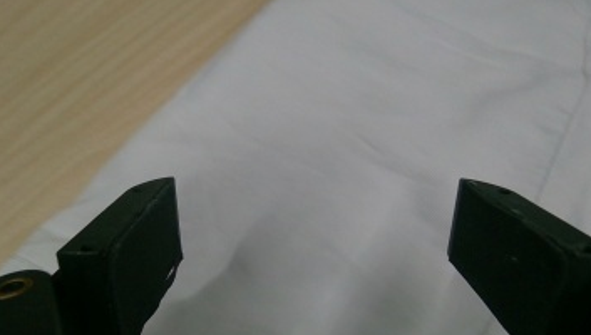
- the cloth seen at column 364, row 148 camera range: 0.16 meters.
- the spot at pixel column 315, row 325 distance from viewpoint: 0.12 meters.
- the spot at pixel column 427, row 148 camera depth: 0.16 meters.
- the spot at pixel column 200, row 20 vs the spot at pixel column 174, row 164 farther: The spot at pixel column 200, row 20.
